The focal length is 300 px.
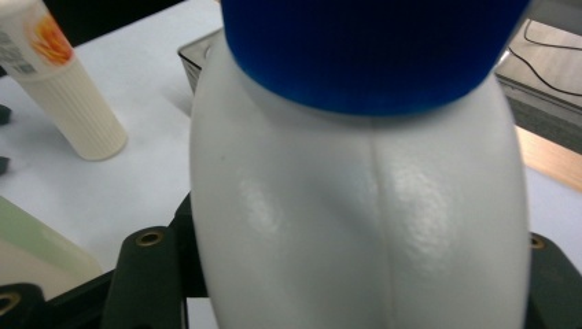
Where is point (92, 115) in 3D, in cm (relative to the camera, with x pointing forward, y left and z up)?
(29.9, 19.9, 4.9)

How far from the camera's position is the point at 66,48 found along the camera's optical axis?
0.254 m

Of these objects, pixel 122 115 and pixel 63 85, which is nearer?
pixel 63 85

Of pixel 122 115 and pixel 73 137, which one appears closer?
pixel 73 137

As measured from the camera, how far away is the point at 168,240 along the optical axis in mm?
77

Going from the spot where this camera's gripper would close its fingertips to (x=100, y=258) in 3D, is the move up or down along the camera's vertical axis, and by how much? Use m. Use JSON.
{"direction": "down", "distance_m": 0.080}

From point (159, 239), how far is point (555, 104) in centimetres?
179.5

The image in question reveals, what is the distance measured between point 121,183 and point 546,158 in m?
0.505

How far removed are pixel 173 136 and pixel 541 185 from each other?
1.377 feet

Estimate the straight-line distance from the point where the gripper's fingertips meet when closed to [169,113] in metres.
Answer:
0.325

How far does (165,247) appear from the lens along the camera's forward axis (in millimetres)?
74

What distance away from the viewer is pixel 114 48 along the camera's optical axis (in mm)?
465

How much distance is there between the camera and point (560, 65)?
152.4cm

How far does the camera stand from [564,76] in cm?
147.0

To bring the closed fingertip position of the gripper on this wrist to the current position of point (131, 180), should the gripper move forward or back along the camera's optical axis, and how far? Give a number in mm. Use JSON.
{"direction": "forward", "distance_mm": 209}

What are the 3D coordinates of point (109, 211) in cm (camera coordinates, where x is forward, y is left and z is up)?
(29.9, 18.3, -4.8)

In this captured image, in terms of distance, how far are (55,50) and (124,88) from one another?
17.1 cm

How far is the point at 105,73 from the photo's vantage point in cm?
42.9

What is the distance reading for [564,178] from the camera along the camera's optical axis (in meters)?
0.351

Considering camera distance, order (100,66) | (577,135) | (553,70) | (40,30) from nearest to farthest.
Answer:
(40,30), (100,66), (577,135), (553,70)

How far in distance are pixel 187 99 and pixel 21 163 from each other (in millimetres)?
197

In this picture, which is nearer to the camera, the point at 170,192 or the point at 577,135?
the point at 170,192

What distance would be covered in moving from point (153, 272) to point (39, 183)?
13.66 inches

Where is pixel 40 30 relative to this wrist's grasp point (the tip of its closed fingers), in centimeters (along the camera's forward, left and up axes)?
(11.8, 20.3, 11.0)

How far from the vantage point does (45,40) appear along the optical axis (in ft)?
0.773

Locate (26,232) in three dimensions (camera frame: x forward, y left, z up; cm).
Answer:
(18.7, 16.6, -4.3)

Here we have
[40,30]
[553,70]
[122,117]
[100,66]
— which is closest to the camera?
[40,30]
